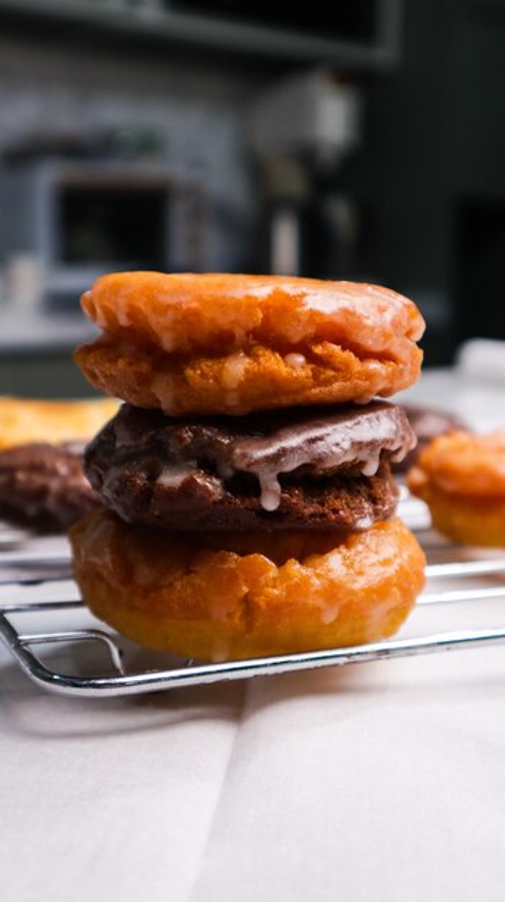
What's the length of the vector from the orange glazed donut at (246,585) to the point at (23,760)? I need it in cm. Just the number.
7.0

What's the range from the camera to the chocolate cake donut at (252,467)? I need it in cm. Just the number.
37.1

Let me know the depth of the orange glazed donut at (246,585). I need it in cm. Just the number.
38.1

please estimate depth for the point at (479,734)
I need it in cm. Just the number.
36.1

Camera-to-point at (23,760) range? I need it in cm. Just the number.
34.7

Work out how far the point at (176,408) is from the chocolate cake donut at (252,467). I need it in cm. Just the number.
2.4

